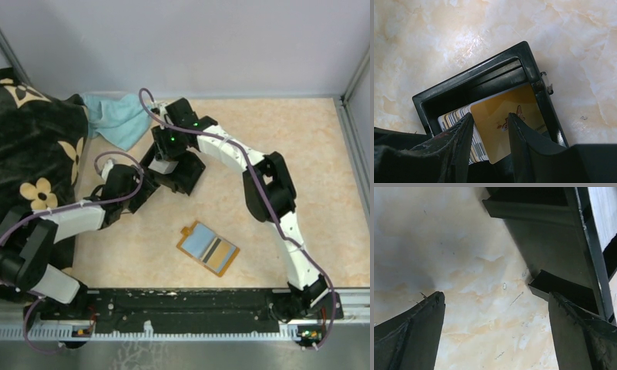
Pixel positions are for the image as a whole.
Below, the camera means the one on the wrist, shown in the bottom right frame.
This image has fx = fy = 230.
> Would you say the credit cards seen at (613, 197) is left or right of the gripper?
Right.
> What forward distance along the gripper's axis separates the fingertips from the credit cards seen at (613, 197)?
4.1 centimetres.
